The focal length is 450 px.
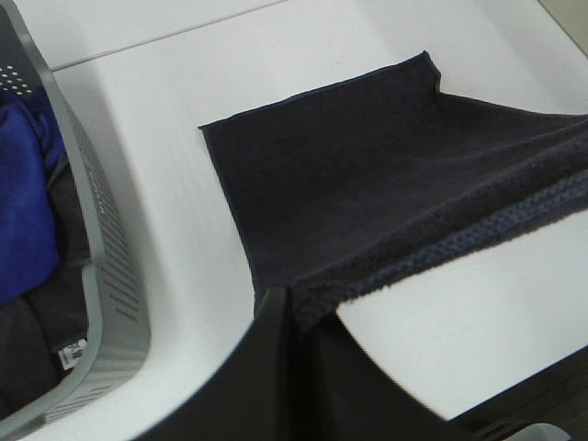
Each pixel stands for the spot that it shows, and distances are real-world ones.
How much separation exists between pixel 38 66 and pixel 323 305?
0.40m

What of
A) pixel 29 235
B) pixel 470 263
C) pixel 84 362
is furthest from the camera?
pixel 470 263

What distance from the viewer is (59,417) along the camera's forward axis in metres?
0.43

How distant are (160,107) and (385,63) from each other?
304mm

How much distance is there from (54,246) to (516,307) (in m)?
0.48

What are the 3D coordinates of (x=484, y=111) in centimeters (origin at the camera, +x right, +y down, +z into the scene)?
(25.0, -11.5, 59.3)

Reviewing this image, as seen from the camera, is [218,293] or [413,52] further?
[413,52]

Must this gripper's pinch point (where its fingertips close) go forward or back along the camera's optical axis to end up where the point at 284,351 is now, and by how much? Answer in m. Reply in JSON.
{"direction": "back", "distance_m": 0.035}

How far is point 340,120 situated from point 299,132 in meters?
0.06

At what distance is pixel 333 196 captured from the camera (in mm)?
543

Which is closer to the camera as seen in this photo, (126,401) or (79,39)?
(126,401)

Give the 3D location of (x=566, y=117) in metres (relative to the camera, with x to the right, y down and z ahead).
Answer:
(0.348, -0.106, 0.581)

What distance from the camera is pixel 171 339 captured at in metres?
0.48

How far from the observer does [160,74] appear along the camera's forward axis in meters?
0.60

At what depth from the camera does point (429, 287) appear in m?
0.51

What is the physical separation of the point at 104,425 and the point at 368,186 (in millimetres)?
376

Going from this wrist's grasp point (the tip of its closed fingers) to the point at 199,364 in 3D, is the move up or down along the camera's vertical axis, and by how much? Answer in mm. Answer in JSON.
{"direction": "down", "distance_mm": 137}

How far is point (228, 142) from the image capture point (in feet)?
1.85

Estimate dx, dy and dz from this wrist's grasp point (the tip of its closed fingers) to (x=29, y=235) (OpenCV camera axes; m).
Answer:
(-0.241, 0.001, 0.299)

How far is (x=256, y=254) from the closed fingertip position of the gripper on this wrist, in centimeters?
39.3

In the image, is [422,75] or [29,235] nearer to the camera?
[29,235]

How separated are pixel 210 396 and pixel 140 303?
0.43 meters

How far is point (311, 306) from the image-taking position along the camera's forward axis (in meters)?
0.10

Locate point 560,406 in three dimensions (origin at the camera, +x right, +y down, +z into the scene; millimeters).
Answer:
(730, 560, 1241)

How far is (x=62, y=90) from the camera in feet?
1.91

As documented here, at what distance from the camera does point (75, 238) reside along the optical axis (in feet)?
1.49

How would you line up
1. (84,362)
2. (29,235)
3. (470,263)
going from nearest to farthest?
(84,362)
(29,235)
(470,263)
